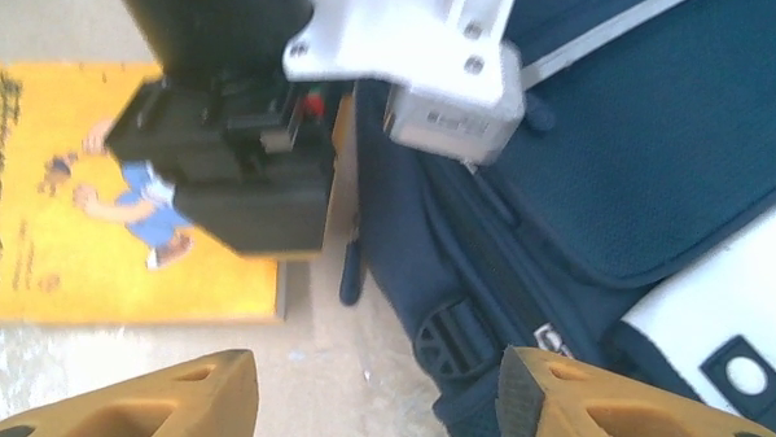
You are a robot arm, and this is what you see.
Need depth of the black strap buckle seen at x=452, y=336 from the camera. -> Roughly 20.2 centimeters.
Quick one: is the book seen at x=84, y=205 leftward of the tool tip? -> yes
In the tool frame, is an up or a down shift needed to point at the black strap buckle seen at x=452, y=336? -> Shift down.
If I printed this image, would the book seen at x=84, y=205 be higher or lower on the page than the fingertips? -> In the image, the book seen at x=84, y=205 appears higher than the fingertips.
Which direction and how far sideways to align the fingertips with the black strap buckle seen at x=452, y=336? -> About 2.6 centimeters right, I think.
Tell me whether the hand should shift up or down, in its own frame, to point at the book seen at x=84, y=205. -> Go down.
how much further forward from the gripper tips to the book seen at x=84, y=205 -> It's 15.6 centimeters.
